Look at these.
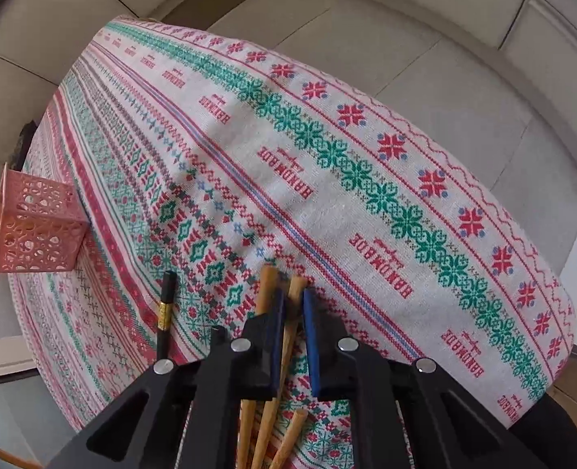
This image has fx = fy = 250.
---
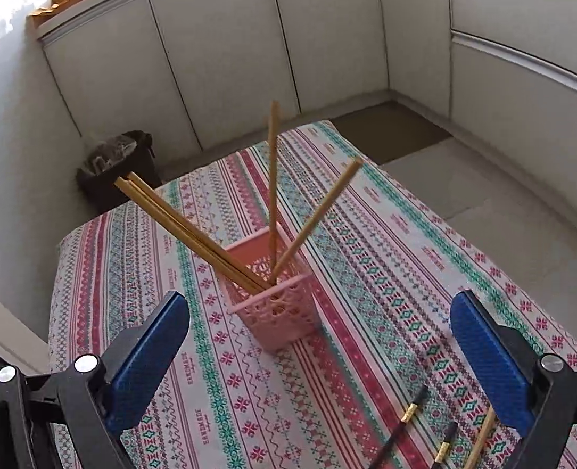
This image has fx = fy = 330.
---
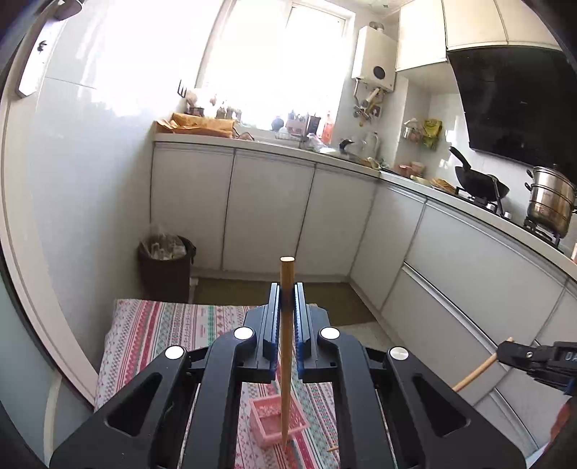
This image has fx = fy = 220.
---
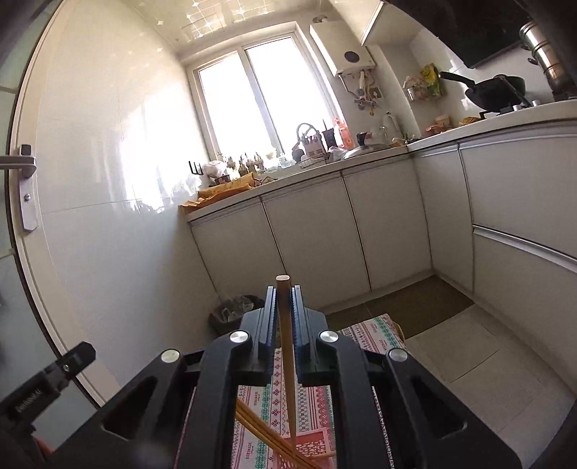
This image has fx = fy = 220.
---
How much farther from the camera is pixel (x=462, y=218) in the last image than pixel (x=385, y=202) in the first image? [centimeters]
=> 58 centimetres.
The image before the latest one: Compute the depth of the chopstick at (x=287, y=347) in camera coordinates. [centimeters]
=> 13 centimetres.
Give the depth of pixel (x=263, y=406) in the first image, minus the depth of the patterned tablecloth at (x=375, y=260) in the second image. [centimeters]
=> -27 centimetres.
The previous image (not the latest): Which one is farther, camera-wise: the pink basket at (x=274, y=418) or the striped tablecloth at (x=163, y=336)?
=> The striped tablecloth.
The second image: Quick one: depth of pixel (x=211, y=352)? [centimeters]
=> 35 centimetres.
